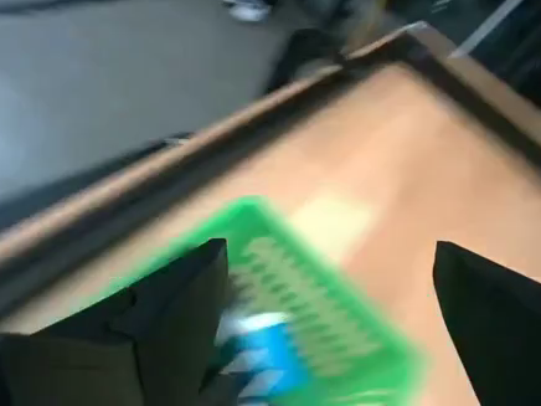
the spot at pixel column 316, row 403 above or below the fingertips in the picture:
Below.
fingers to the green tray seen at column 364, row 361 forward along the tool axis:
54 mm.
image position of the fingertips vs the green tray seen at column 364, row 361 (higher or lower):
Higher.
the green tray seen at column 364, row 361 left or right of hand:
Right.
